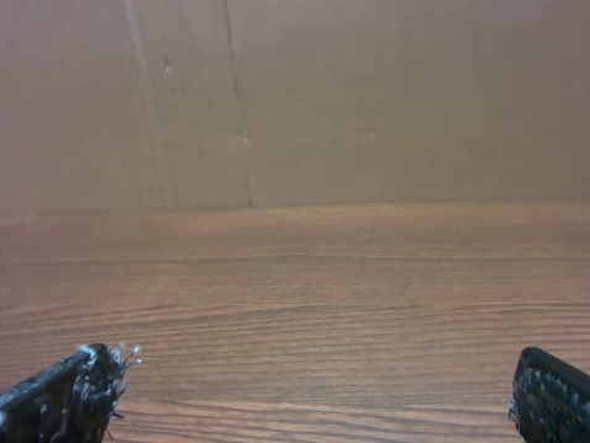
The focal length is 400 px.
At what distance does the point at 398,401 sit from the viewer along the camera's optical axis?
29.5 centimetres

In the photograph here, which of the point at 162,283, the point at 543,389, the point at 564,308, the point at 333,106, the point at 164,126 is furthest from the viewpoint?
the point at 164,126

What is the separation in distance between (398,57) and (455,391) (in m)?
0.428

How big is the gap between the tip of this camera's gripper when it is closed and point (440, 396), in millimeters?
246

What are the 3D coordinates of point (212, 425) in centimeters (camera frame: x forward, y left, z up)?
(29.8, 6.0, -15.0)

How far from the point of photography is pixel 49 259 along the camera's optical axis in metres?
0.563

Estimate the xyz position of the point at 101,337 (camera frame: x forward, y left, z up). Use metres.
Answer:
(0.400, 0.188, -0.113)

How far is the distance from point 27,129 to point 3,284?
0.280m

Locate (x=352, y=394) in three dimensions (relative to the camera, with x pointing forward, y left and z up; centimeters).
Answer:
(30.7, -4.5, -13.4)

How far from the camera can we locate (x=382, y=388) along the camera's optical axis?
0.308m

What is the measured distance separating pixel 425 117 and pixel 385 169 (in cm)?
9.5

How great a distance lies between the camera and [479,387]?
0.298 meters

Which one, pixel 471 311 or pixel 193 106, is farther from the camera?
pixel 193 106

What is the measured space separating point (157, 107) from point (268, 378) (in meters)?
0.454

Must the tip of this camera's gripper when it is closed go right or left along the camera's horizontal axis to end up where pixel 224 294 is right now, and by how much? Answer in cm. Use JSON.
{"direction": "left", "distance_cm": 8.3}

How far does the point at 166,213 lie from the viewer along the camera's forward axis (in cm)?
66.8

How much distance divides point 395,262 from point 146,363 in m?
0.282

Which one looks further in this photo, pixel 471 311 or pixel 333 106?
pixel 333 106

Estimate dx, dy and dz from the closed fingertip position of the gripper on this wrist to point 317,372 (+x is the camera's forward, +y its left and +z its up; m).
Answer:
(0.236, -0.013, -0.091)

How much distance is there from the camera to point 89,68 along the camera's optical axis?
1.984ft

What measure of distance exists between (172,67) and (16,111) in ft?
0.897

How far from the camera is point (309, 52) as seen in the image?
1.804ft

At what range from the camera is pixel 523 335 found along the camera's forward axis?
0.340 metres

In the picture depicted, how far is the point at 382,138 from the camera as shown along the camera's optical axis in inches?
23.01

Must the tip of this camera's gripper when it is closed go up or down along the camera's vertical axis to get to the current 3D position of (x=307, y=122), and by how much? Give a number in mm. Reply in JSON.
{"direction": "up", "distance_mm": 181}

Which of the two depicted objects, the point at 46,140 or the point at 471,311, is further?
the point at 46,140

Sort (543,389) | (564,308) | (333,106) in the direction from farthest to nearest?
(333,106), (564,308), (543,389)
